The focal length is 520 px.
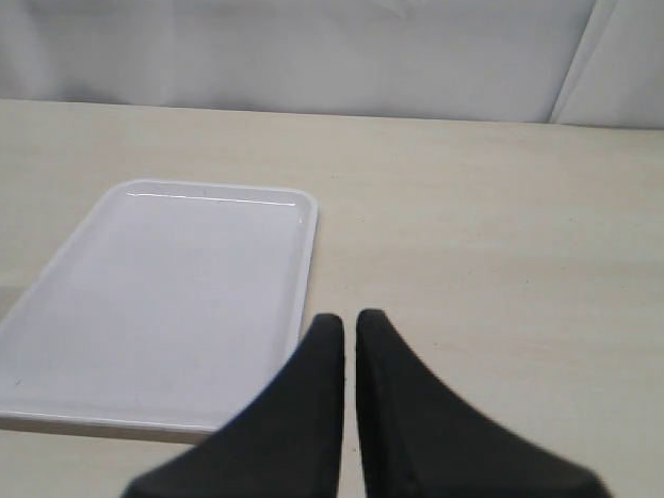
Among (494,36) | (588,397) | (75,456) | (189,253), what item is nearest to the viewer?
(75,456)

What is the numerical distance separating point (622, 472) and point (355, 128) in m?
0.456

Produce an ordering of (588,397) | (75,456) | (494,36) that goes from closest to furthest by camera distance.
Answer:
(75,456), (588,397), (494,36)

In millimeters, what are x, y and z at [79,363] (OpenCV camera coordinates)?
(-158, 71, 335)

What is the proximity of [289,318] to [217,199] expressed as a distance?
17.2 centimetres

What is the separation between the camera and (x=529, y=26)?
0.609 meters

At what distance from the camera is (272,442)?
66mm

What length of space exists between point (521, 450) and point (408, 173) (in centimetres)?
50.9

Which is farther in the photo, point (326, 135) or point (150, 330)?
point (326, 135)

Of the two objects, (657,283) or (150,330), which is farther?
(657,283)

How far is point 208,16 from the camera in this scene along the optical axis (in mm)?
607

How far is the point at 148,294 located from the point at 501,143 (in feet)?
1.450

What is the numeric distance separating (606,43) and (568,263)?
326 millimetres

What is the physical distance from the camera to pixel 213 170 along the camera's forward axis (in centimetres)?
54.4

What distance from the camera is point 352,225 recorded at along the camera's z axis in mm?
474

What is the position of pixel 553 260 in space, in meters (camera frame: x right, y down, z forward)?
(0.187, 0.010, 0.448)

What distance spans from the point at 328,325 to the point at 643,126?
70.6 cm

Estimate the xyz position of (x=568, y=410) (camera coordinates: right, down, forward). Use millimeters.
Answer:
(145, 98, 330)

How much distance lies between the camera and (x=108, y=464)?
28.2cm

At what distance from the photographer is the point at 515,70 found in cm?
63.5

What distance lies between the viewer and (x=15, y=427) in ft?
0.977

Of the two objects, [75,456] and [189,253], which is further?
[189,253]

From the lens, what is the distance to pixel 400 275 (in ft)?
1.377
